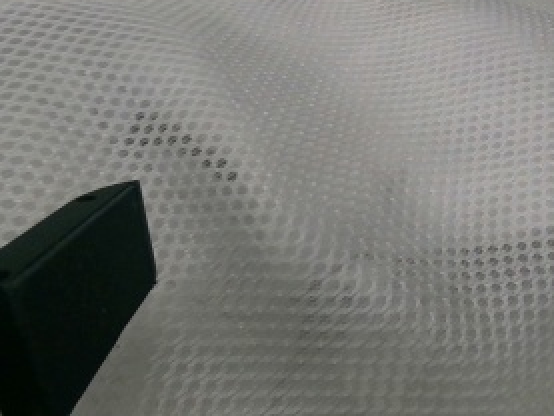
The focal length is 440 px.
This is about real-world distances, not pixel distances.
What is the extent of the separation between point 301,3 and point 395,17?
0.045 m

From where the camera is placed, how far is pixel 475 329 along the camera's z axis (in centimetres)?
11.9

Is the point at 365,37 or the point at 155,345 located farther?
the point at 365,37

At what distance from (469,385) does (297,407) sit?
48mm

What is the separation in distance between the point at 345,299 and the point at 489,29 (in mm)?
128

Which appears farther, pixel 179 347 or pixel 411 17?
pixel 411 17

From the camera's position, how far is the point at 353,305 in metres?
0.124

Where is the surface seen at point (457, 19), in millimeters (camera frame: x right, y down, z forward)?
(77, -80, 176)

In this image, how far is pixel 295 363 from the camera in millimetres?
123

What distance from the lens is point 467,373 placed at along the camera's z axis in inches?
4.56

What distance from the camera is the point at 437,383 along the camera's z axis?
0.381ft

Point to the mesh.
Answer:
[355,191]

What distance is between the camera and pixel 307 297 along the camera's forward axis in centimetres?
12.7

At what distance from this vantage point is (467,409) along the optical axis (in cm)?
11.4

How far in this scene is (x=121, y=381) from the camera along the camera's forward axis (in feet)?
0.382

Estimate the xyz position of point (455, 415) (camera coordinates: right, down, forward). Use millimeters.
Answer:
(49, 57, 113)
